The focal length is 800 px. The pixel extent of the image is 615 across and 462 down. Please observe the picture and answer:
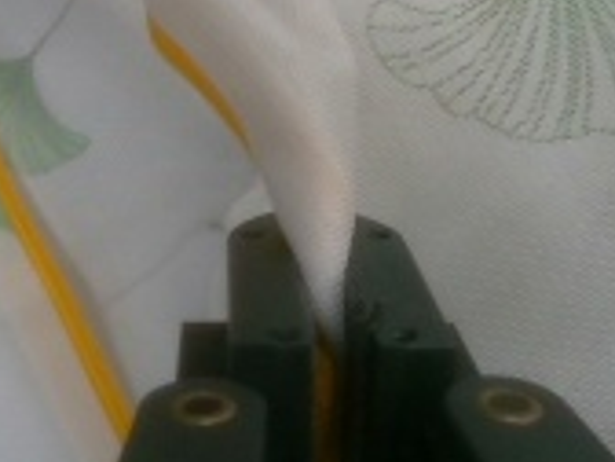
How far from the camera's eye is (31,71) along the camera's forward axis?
204 mm

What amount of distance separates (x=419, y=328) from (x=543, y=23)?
0.21 m

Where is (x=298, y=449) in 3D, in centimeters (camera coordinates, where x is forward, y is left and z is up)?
(7.6, 0.1, -2.1)

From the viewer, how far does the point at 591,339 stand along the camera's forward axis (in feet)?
0.73

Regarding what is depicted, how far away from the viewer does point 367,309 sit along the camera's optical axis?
0.08 m

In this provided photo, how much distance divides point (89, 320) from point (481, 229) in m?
0.11

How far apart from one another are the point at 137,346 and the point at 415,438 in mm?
117

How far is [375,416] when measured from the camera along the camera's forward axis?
0.08 meters

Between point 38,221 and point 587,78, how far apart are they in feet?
0.57

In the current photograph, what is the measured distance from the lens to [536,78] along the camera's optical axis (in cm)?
25.6

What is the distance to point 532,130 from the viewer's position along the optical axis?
24.9 cm

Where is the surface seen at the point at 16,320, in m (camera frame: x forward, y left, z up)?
(0.179, 0.068, -0.021)

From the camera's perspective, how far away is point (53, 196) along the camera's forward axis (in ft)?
0.63

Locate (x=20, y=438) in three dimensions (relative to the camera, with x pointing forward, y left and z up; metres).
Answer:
(0.168, 0.063, -0.045)

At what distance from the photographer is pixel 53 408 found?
0.17m

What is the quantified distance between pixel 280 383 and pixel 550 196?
182 mm

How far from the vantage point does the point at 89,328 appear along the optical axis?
18.2cm

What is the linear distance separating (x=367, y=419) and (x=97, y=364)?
116 millimetres
